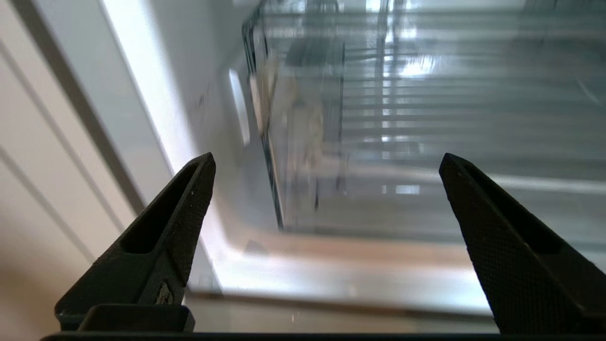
Let me know the depth of the surface at (252, 323). Answer in cm.
Answer: 22.5
Which of the two, the surface at (180, 157) or the surface at (220, 315), is further from the camera?
Answer: surface at (220, 315)
I need to know: is the surface at (248, 245) over 10 centimeters from the camera? True or false?
Answer: true
Between the surface at (131, 48) and the surface at (224, 254), how much farther out is the latter (cm)?
Answer: 8.4
the depth at the surface at (20, 292) (cm)?
Answer: 30.8
What's the distance between the surface at (248, 245) and the surface at (131, 48) (cm)?
Answer: 14.1
